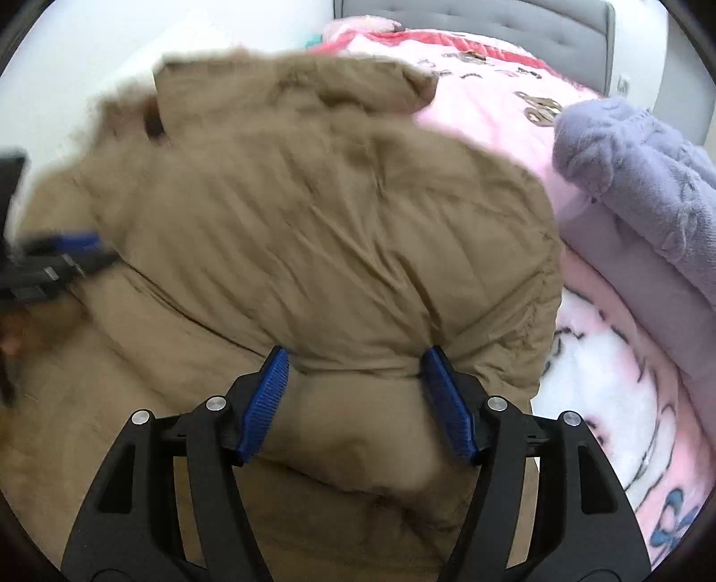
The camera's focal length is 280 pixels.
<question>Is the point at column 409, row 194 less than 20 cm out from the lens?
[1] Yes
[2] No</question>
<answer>[1]</answer>
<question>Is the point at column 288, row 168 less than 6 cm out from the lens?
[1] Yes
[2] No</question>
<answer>[2]</answer>
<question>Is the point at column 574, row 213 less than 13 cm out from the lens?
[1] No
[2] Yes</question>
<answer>[1]</answer>
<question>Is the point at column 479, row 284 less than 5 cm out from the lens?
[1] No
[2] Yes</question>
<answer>[1]</answer>
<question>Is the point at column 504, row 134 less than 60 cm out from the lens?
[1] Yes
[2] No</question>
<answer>[1]</answer>
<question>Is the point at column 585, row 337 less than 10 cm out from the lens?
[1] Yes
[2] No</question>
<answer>[2]</answer>
